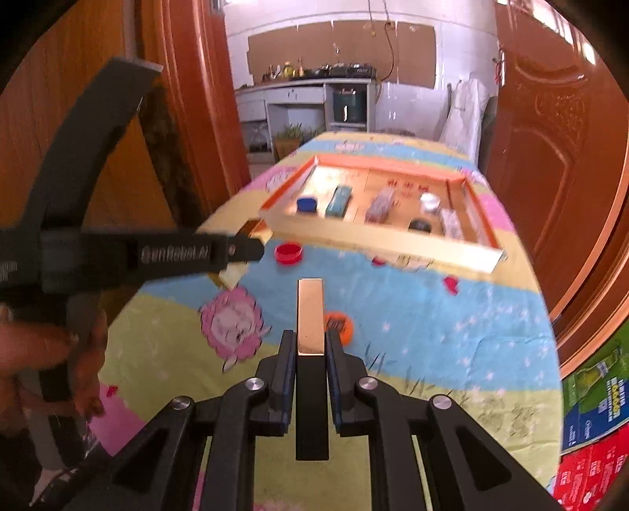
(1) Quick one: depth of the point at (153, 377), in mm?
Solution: 172 mm
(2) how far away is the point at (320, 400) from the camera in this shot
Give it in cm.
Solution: 9.8 cm
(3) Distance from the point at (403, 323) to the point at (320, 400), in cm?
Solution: 12.7 cm
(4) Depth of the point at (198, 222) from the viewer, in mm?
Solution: 378 mm
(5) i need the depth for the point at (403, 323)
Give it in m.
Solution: 0.199 m
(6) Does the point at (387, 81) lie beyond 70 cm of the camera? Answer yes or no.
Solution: yes
